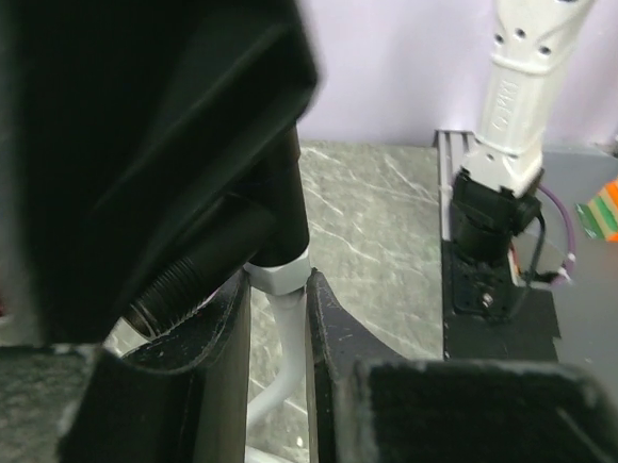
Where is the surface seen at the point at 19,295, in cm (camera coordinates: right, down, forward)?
(-4.7, 1.0, 6.6)

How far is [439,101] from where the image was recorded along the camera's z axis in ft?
2.361

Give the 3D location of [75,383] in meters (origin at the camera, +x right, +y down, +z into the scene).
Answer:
(-0.018, 0.012, 0.032)

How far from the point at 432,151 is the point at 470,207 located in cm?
28.3

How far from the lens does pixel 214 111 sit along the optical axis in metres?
0.075

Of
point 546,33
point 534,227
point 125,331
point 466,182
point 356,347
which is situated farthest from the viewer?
point 534,227

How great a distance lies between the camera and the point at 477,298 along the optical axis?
19.35 inches

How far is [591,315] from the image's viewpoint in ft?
1.569

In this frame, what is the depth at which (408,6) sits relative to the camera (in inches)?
24.54

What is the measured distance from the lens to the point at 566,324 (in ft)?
1.547

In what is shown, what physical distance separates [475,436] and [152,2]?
6.6 centimetres

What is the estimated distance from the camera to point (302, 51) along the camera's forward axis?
0.256 ft

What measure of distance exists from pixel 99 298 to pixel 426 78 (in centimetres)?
71.3

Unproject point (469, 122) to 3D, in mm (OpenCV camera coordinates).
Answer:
(283, -192, 738)

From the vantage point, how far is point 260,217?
4.62 inches

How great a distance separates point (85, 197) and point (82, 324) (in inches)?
1.04

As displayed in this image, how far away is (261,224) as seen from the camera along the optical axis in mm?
117

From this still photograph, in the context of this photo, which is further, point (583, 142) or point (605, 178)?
point (583, 142)

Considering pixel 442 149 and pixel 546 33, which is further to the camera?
pixel 442 149

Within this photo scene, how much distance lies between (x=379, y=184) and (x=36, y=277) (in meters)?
0.628

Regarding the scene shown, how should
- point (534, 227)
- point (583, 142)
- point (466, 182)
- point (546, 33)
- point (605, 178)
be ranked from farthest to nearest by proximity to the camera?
point (583, 142)
point (605, 178)
point (534, 227)
point (466, 182)
point (546, 33)

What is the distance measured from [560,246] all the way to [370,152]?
32.6 centimetres

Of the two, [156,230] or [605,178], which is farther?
[605,178]
